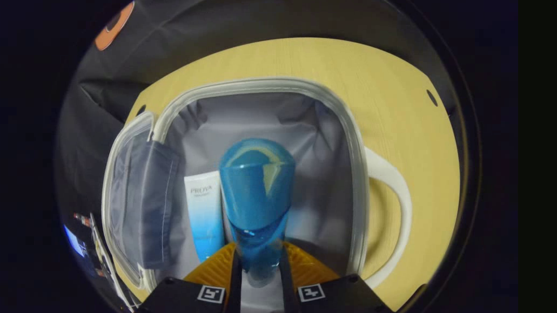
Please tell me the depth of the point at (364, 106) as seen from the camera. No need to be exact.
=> 23 cm
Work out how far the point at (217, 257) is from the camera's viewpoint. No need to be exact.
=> 10 cm
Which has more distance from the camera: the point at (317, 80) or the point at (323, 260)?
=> the point at (317, 80)
